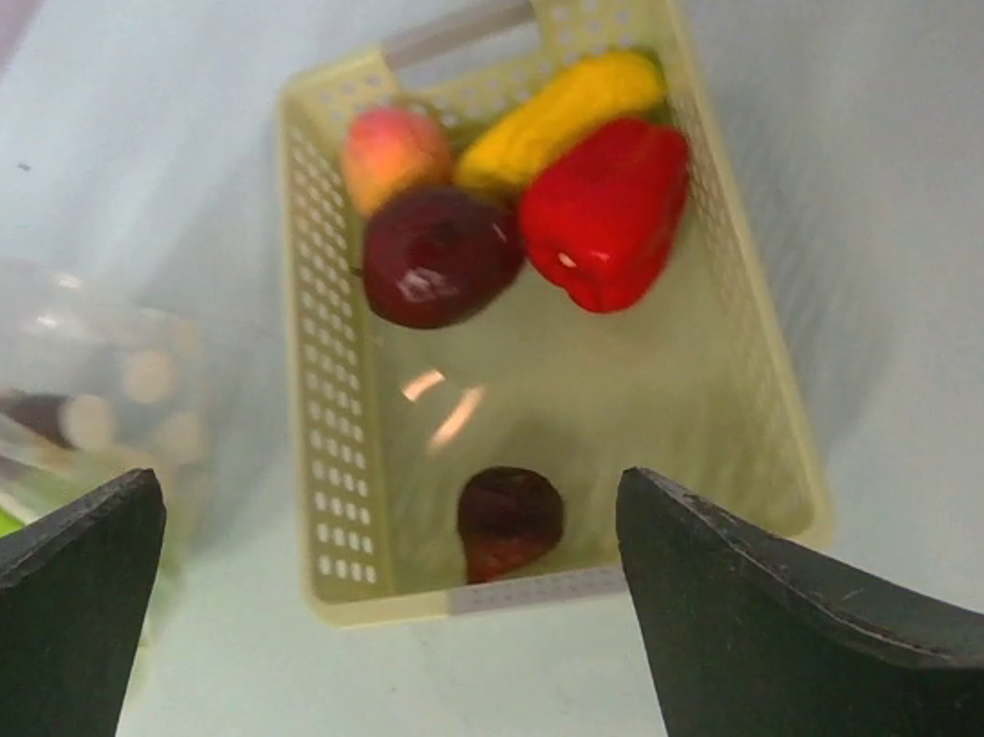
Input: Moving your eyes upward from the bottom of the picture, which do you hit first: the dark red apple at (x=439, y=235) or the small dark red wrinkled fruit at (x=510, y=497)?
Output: the small dark red wrinkled fruit
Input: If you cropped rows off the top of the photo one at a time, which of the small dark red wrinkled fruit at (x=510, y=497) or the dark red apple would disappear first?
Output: the dark red apple
